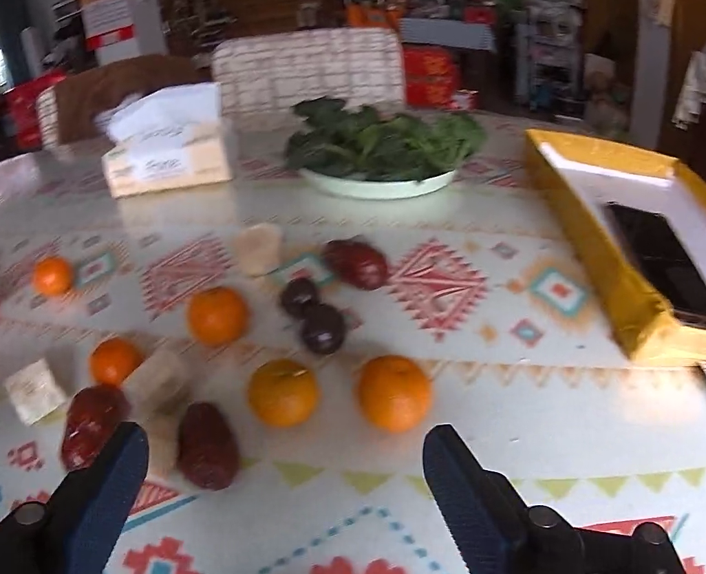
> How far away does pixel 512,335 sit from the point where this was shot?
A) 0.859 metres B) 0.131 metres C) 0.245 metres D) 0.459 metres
C
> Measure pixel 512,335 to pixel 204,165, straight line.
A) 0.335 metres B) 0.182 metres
A
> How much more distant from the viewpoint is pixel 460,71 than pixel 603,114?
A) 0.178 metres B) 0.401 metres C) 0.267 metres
B
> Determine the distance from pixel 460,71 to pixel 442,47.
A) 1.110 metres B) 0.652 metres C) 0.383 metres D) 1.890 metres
B
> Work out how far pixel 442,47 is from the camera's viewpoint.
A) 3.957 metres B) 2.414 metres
B
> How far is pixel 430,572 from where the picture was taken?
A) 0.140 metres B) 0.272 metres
A
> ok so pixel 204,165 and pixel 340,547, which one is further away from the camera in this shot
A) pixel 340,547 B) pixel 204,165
B
